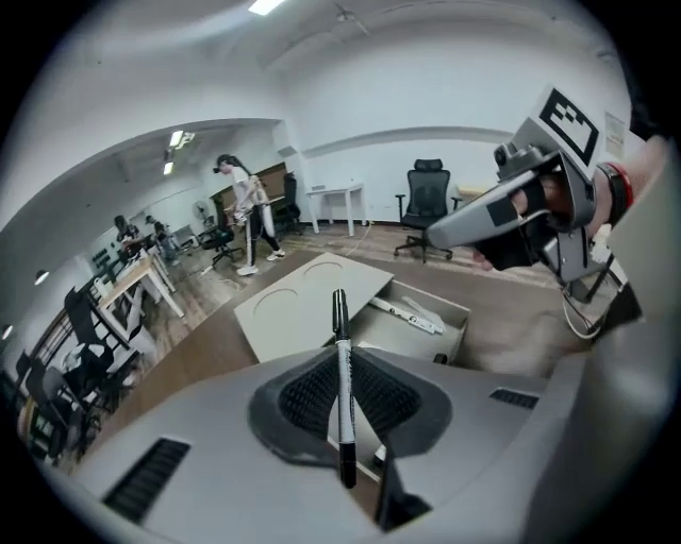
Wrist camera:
Which is at less depth: the spot at <417, 167> or the open grey box near <454, 316>? the open grey box near <454, 316>
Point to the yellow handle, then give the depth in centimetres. not in the image
